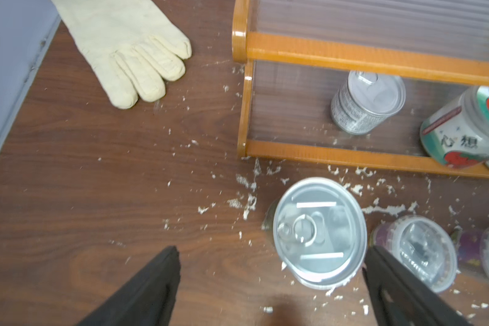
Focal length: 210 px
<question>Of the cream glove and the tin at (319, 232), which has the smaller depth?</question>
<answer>the tin</answer>
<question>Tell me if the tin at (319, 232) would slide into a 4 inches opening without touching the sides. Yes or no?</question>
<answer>yes</answer>
